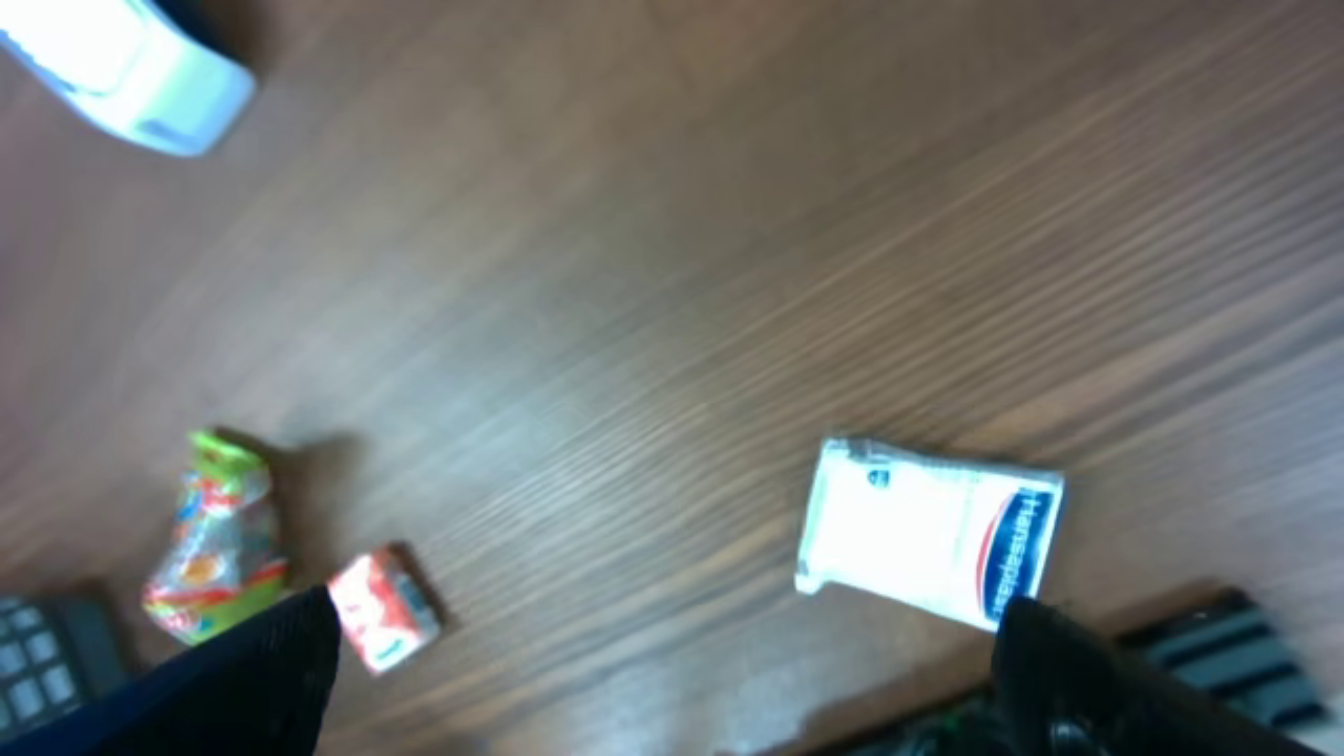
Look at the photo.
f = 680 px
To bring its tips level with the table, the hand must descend 295 millimetres.
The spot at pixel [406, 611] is 21 millimetres above the table.
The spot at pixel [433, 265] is 0 millimetres above the table.
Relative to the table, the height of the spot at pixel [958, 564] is 24 millimetres.
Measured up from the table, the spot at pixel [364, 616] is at 31 millimetres.
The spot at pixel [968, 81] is 0 millimetres above the table.
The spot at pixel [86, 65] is 71 millimetres above the table.
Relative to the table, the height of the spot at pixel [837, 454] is 20 millimetres.
